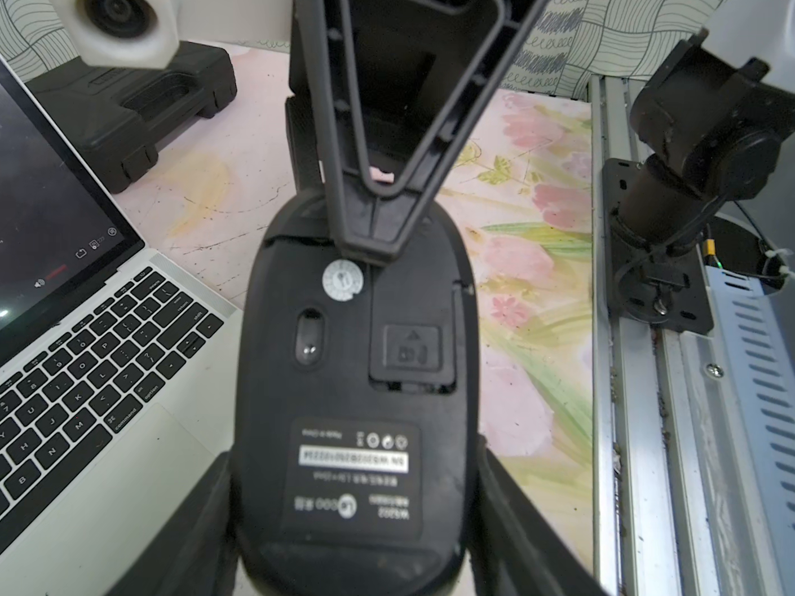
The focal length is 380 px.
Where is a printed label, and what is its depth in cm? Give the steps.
Location: (353, 456)
Edge pixels: (287, 473), (418, 481)
Span in the image = sqrt((418 - 287)^2 + (481 - 473)^2) = 131 px
Real span ≈ 2.7 cm
Distance from the camera = focal length * real span / span in the image = 380 * 2.7 / 131 = 7.8 cm
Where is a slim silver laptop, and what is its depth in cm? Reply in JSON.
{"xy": [62, 453], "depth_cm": 24.7}
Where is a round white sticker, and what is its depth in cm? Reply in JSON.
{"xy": [341, 279], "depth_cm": 9.3}
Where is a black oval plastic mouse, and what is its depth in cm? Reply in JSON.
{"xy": [344, 337], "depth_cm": 8.8}
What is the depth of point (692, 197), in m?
0.290
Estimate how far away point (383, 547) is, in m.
0.074
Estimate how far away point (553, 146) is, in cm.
45.7
